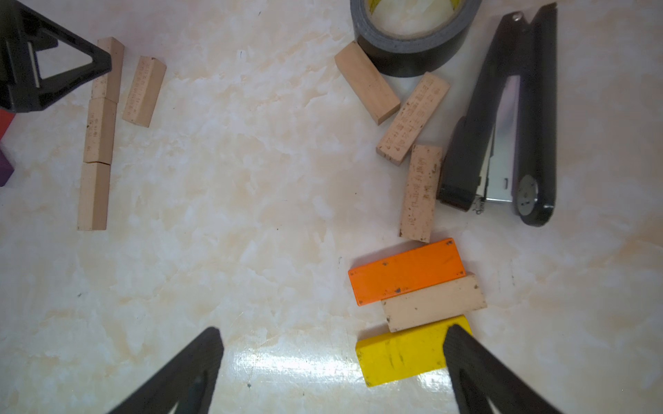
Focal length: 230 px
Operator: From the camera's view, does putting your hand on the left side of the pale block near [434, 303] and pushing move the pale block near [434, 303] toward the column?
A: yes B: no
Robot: B
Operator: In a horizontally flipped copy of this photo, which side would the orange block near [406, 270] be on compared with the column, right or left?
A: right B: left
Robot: B
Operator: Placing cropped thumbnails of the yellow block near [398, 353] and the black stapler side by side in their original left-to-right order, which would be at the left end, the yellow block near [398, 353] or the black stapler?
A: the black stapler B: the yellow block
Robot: B
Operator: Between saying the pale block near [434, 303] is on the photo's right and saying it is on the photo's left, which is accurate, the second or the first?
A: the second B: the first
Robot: B
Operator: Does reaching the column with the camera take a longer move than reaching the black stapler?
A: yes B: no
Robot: A
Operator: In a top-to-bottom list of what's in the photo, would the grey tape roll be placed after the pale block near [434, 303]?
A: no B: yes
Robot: A
